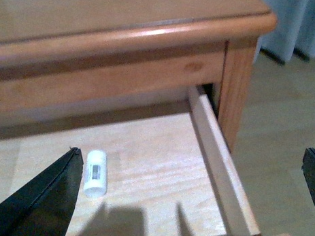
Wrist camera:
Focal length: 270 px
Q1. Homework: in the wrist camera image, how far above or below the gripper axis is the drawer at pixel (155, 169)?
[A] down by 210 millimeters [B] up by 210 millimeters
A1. [A] down by 210 millimeters

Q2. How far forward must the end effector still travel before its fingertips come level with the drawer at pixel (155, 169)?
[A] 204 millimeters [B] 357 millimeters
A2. [A] 204 millimeters

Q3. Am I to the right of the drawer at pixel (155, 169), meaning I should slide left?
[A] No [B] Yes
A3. [B] Yes

